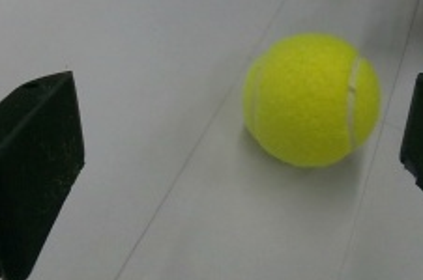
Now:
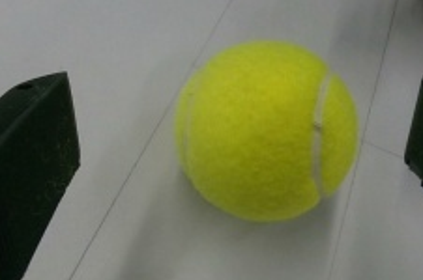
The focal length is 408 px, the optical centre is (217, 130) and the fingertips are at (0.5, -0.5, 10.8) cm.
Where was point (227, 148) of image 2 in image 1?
[286, 102]
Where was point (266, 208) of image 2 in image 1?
[313, 150]
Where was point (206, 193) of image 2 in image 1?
[266, 140]
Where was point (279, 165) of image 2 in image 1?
[324, 114]
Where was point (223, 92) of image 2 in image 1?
[285, 64]
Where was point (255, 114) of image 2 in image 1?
[308, 78]
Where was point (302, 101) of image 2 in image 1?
[341, 71]
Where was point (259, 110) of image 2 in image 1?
[311, 76]
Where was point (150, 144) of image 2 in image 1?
[217, 114]
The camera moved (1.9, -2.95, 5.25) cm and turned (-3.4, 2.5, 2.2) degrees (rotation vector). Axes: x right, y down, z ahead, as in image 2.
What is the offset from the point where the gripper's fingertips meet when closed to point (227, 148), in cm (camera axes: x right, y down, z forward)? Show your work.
Match in image 1: (286, 102)
Lens distortion: small
Corrected for the turn = (286, 102) rotated by (3.4, -2.5, -2.2) degrees = (267, 76)
Disparity in y = 76 - 148 = -72 px
Pixels from centre = 76 - 130 = -54 px
Depth = (focal length * move down - pixels from centre * move ahead) / disparity = (408 * (-2.95) - (-54) * 5.25) / (-72) = (-1203.6 - (-283.5)) / (-72) = -920.1 / (-72) = 12.8 cm
Right of the camera = (x - centre x) * depth / focal length = (227 - 217) * 12.8 / 408 = 0.3 cm
Down from the camera = (y - centre y) * depth / focal length = (148 - 130) * 12.8 / 408 = 0.6 cm
From the fingertips = (right, down, depth) - fingertips = (0.3, 0.6, 12.8) - (0.5, -0.5, 10.8) = (-0.2, 1.1, 2.0) cm
Between the fingers? no
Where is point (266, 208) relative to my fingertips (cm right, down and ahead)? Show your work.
Match in image 1: (313, 150)
Lens distortion: small
Corrected for the turn = (313, 150) rotated by (3.4, -2.5, -2.2) degrees = (295, 122)
Disparity in y = 122 - 208 = -86 px
Pixels from centre = 122 - 130 = -8 px
Depth = (focal length * move down - pixels from centre * move ahead) / disparity = (408 * (-2.95) - (-8) * 5.25) / (-86) = (-1203.6 - (-42)) / (-86) = -1161.6 / (-86) = 13.5 cm
Right of the camera = (x - centre x) * depth / focal length = (266 - 217) * 13.5 / 408 = 1.6 cm
Down from the camera = (y - centre y) * depth / focal length = (208 - 130) * 13.5 / 408 = 2.6 cm
From the fingertips = (right, down, depth) - fingertips = (1.6, 2.6, 13.5) - (0.5, -0.5, 10.8) = (1.1, 3.1, 2.7) cm
Between the fingers? no
